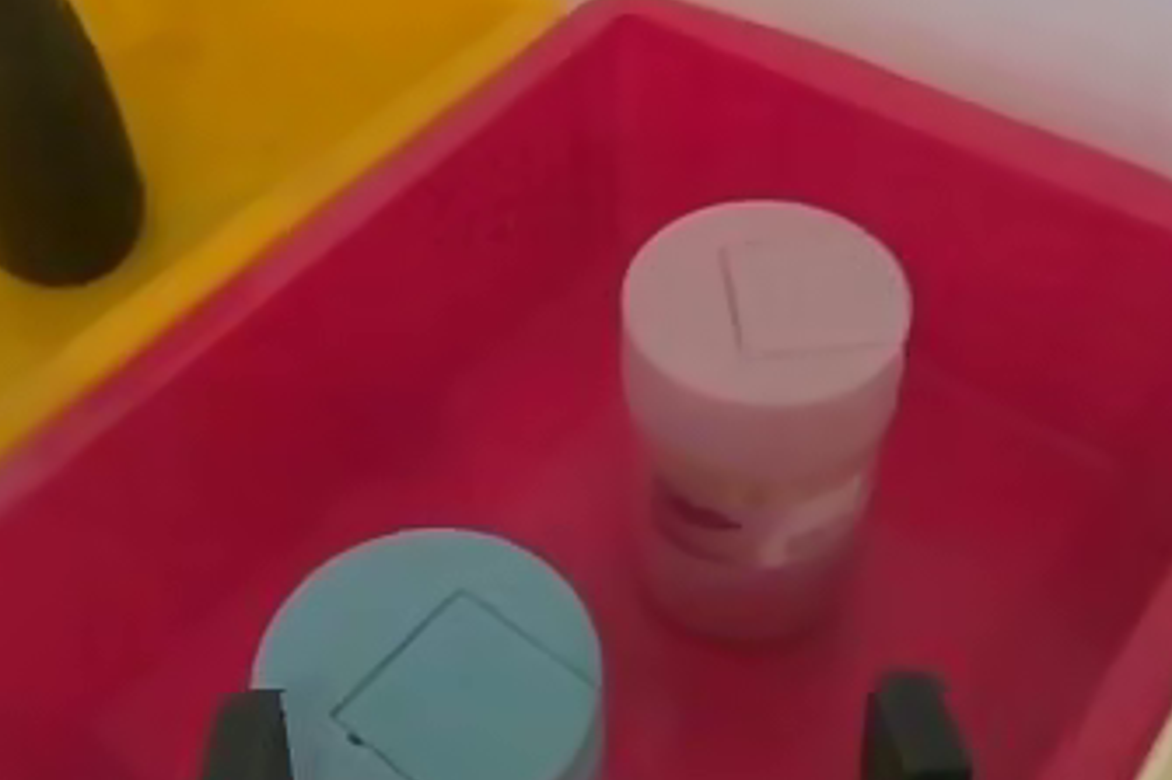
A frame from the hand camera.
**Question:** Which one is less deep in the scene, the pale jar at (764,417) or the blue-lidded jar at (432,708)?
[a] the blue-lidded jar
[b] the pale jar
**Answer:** [a] the blue-lidded jar

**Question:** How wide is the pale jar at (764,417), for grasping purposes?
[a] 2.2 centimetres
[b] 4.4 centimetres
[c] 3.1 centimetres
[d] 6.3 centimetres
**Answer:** [b] 4.4 centimetres

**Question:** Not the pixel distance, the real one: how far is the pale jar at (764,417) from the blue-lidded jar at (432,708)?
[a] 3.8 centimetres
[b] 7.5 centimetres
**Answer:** [b] 7.5 centimetres

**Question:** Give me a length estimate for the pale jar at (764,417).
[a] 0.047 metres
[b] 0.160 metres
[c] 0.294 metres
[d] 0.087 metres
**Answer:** [d] 0.087 metres

